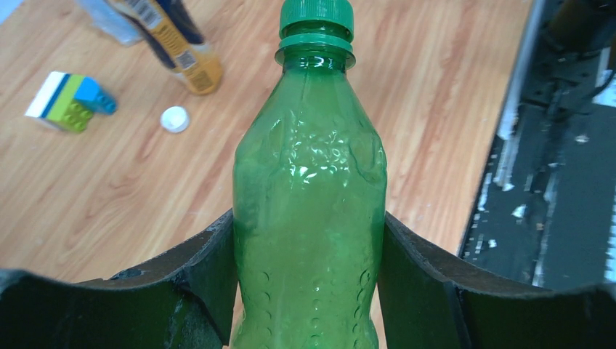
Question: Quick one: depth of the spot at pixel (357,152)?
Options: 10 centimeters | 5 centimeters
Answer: 10 centimeters

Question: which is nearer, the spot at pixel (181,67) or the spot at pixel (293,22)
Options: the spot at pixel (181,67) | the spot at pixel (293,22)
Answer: the spot at pixel (293,22)

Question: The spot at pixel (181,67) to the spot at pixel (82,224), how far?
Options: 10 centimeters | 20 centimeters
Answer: 20 centimeters

